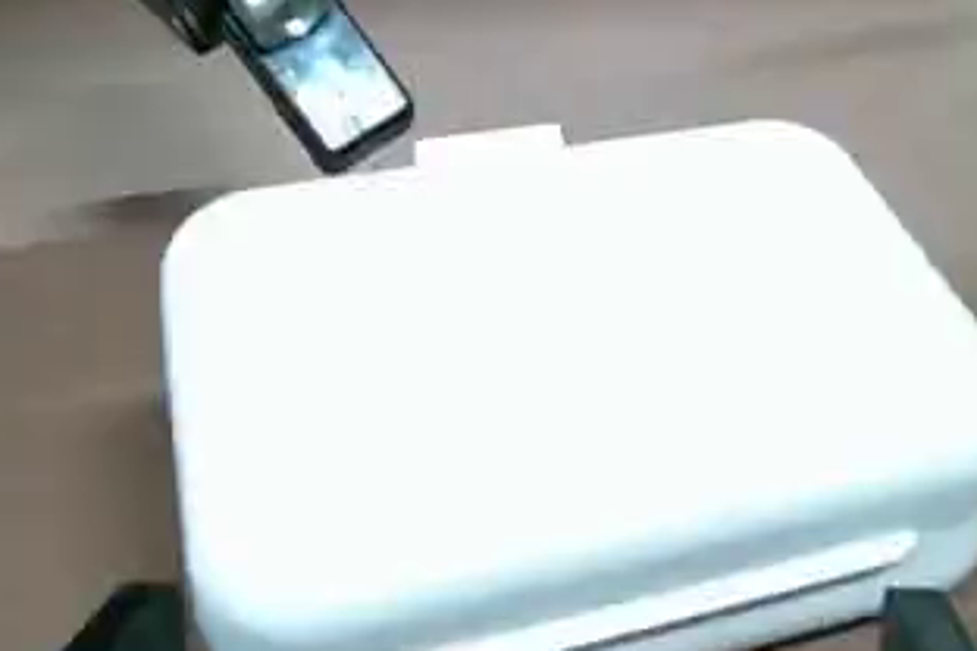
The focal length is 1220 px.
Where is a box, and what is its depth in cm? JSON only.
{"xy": [584, 395], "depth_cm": 15.1}
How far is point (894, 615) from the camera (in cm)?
13.1
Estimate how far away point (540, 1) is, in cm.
42.9
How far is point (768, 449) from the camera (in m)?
0.148
